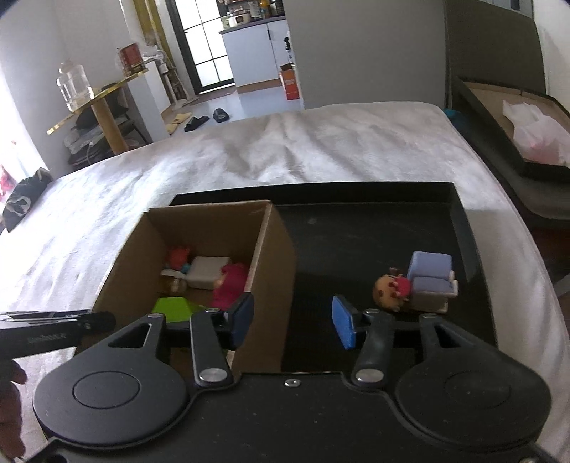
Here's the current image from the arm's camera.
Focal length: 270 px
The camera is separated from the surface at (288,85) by 2.03 meters.
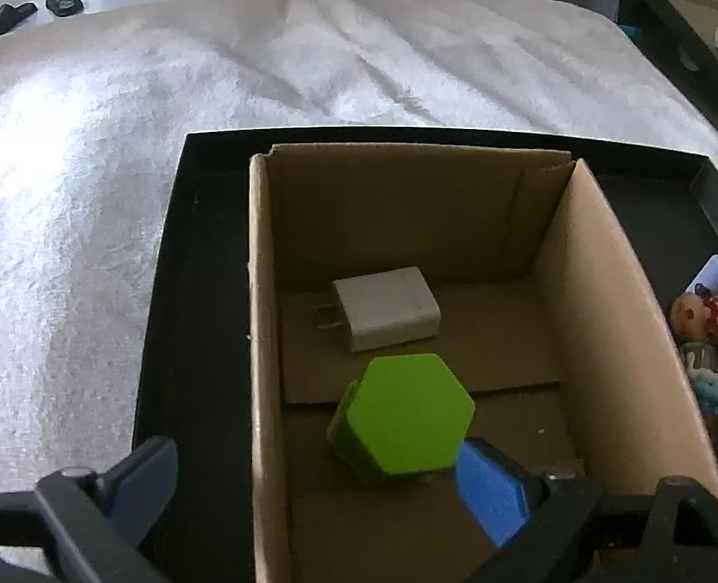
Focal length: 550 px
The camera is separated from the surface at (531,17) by 0.62 meters.
